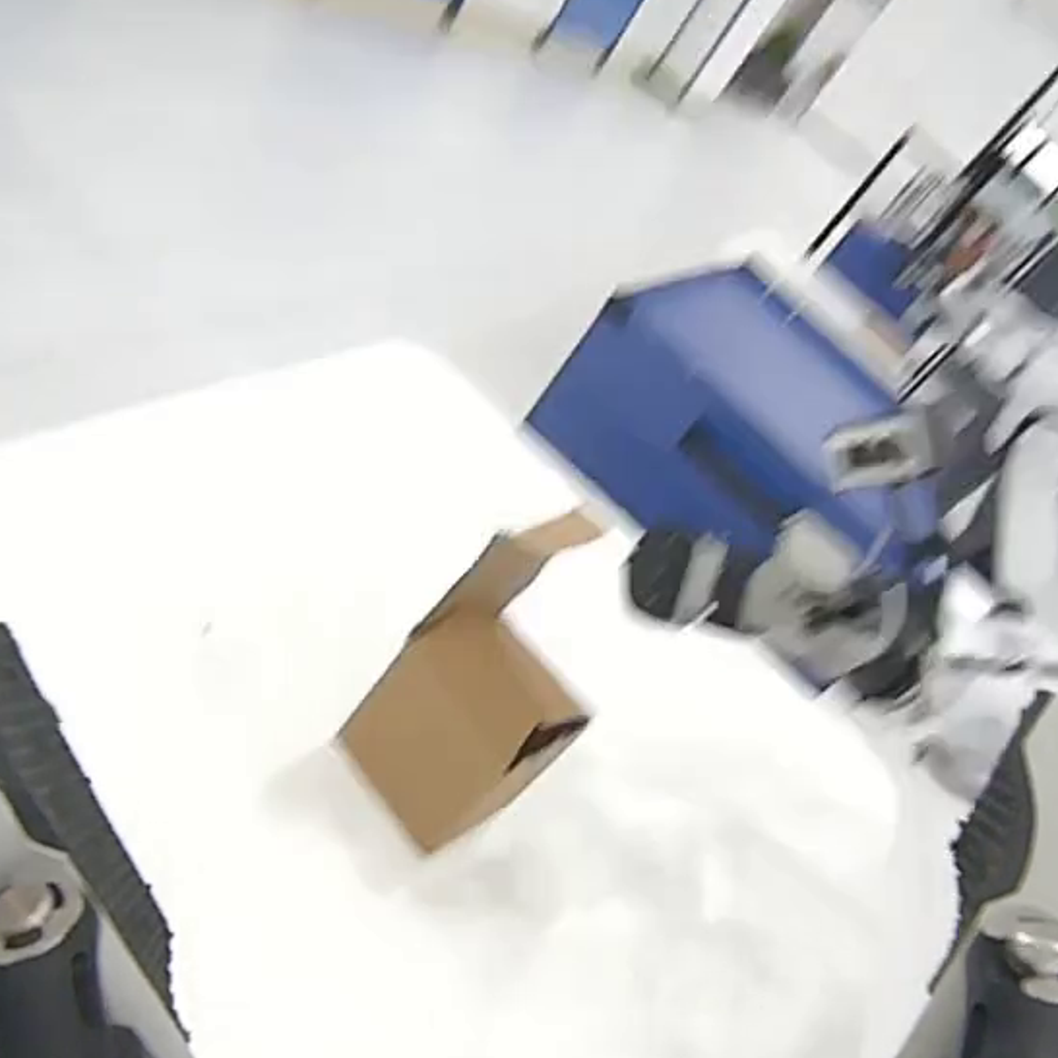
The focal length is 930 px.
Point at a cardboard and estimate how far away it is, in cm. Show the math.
Location: (464, 719)
Endpoints: (427, 616), (573, 741)
Span in the image = √((573 - 427)² + (741 - 616)²) = 192 px
True span ≈ 9.6 cm
Depth = focal length · true span / span in the image = 930 · 9.6 / 192 = 46.5 cm
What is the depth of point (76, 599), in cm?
45.7
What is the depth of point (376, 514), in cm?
64.6
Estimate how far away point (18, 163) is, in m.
1.91
